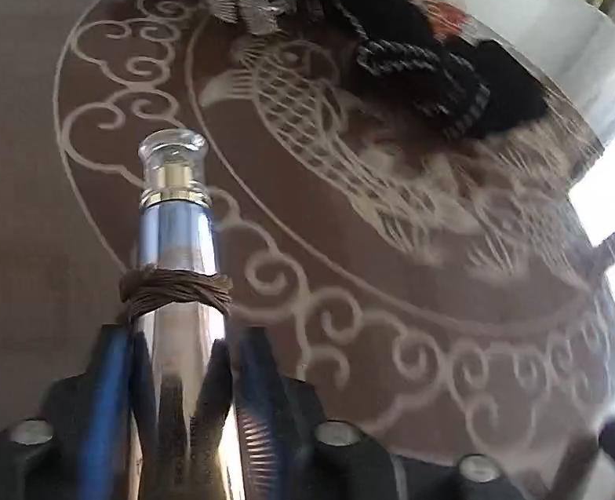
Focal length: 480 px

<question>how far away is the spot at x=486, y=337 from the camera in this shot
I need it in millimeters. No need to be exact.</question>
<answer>About 183 millimeters</answer>
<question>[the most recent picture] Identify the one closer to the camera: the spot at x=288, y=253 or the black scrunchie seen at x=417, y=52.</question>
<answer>The spot at x=288, y=253</answer>
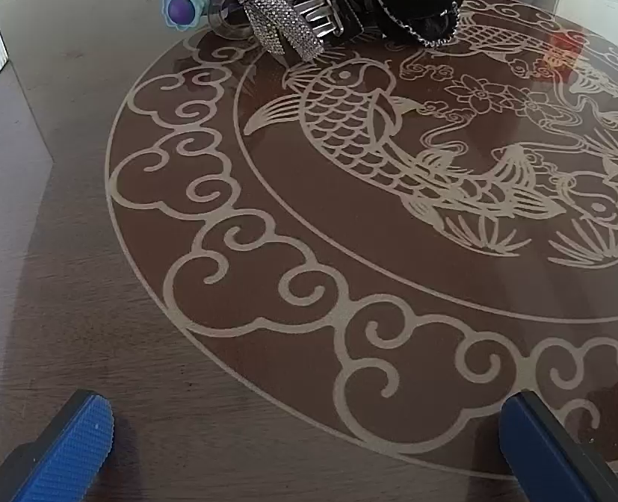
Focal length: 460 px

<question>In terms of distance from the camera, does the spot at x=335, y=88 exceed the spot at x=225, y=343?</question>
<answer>Yes</answer>
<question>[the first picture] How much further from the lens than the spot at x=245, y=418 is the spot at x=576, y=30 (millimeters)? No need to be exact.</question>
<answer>About 428 millimeters</answer>
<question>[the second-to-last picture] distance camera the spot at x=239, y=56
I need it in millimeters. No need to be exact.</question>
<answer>About 218 millimeters</answer>
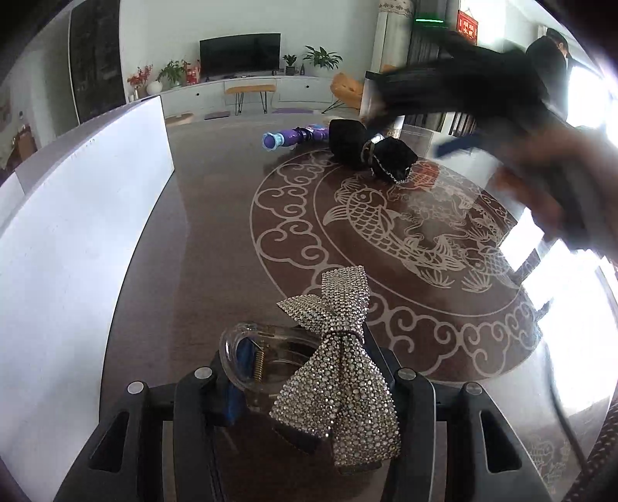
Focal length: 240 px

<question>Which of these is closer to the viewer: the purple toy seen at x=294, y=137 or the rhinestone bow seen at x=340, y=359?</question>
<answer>The rhinestone bow</answer>
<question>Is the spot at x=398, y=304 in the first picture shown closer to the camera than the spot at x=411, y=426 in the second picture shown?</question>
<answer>No</answer>
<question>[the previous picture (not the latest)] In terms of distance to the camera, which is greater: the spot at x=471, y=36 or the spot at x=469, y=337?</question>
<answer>The spot at x=471, y=36</answer>
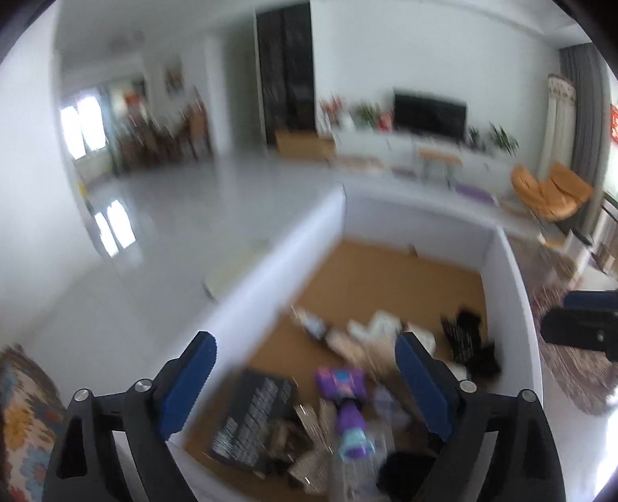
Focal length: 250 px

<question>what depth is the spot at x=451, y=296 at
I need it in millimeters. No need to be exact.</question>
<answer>About 318 millimeters</answer>
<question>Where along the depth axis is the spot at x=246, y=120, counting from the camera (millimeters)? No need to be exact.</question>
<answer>About 3753 millimeters</answer>
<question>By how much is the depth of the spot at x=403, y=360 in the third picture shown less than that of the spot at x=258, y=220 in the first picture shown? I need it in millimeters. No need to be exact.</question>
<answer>55 millimeters</answer>
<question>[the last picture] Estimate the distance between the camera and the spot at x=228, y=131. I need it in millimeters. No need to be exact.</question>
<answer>About 3579 millimeters</answer>
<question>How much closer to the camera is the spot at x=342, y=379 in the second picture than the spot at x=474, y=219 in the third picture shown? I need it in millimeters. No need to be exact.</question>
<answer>91 millimeters</answer>
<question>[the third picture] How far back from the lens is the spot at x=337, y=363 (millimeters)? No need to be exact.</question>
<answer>About 79 millimeters</answer>
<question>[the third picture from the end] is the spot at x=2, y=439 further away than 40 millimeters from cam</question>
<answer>Yes</answer>
